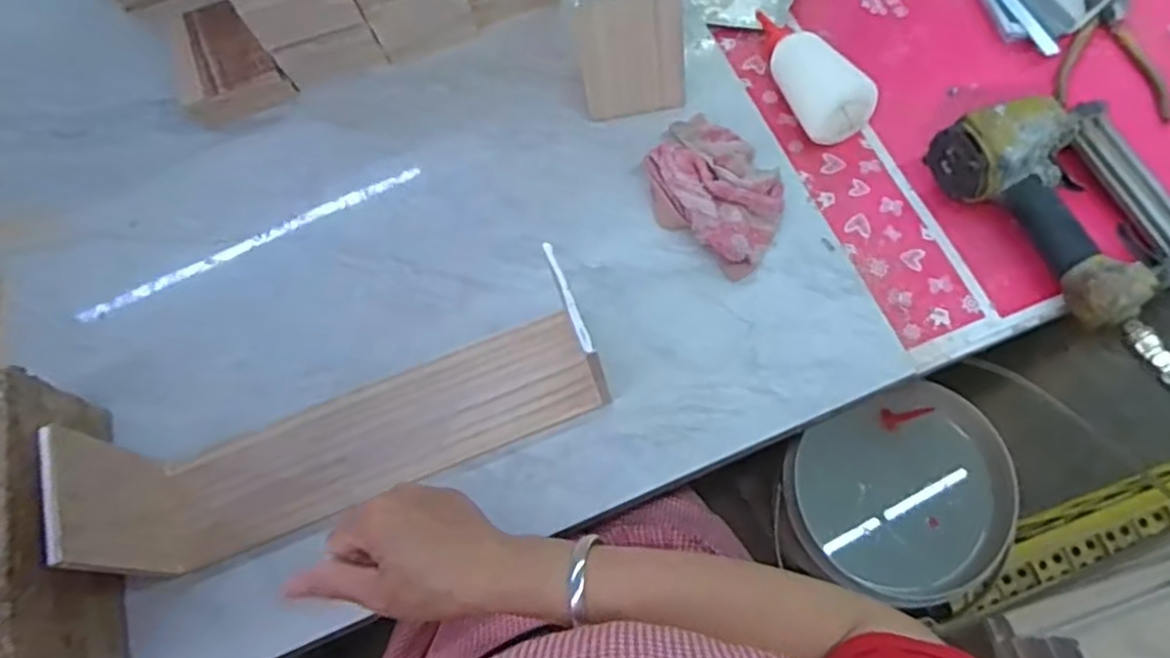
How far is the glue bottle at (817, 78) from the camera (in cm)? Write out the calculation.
Edge pixels: (760, 10), (845, 141)
Actual size ~ 14.0 cm
Apparent size = sqrt((845 - 760)**2 + (141 - 10)**2) = 156 px
Focal length ~ 730 px
Depth = focal length * actual size / apparent size = 730 * 14.0 / 156 = 65.5 cm
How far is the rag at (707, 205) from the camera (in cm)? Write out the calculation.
Edge pixels: (652, 148), (772, 241)
Actual size ~ 12.7 cm
Apparent size = sqrt((772 - 652)**2 + (241 - 148)**2) = 152 px
Depth = focal length * actual size / apparent size = 730 * 12.7 / 152 = 61.0 cm
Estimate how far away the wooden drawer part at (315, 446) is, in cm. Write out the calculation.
Edge pixels: (42, 529), (587, 328)
Actual size ~ 40.0 cm
Apparent size = sqrt((587 - 42)**2 + (529 - 328)**2) = 581 px
Depth = focal length * actual size / apparent size = 730 * 40.0 / 581 = 50.3 cm
